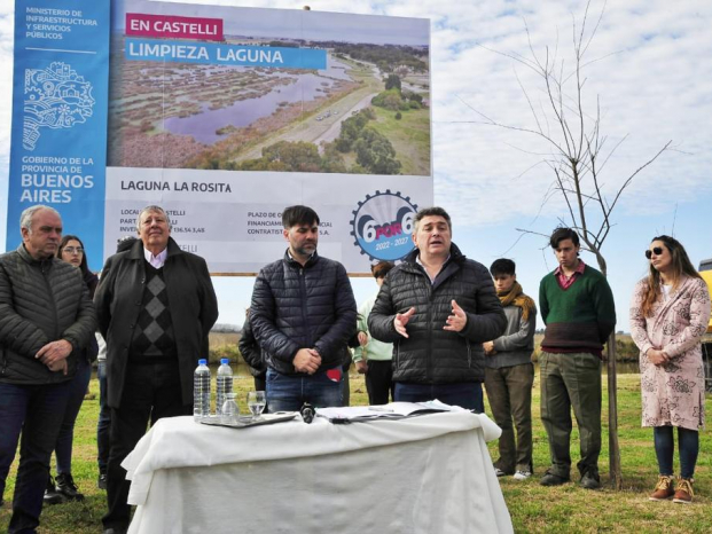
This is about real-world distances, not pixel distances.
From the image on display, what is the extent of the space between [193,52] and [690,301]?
5314 millimetres

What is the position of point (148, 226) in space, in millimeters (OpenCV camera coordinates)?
(-1121, -220, 3955)

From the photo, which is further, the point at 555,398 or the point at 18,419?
the point at 555,398

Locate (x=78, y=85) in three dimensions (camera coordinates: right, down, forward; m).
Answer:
(-2.70, -1.77, 7.13)

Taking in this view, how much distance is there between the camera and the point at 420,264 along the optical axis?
12.6 ft

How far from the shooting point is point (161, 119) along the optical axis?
24.3 ft

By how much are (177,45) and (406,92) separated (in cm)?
241

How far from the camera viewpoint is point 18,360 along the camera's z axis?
12.2 feet

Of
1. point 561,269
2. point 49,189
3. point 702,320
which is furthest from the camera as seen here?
point 49,189

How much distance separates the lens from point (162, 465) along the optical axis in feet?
8.73

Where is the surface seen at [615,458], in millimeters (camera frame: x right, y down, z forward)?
(1837, 1362, 5114)

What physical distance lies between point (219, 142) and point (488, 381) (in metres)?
3.71

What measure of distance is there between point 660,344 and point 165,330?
10.3 ft

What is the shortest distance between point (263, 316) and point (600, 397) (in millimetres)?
2704

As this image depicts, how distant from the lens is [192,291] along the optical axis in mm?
4012

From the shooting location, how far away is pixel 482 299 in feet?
12.3

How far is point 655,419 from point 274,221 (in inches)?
164

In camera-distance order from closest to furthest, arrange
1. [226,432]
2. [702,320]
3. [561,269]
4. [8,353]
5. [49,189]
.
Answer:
[226,432] → [8,353] → [702,320] → [561,269] → [49,189]

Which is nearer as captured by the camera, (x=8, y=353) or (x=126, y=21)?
(x=8, y=353)

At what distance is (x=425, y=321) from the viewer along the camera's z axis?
3671 mm

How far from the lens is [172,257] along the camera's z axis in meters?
4.04

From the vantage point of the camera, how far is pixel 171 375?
3913mm

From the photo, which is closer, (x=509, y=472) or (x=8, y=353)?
(x=8, y=353)
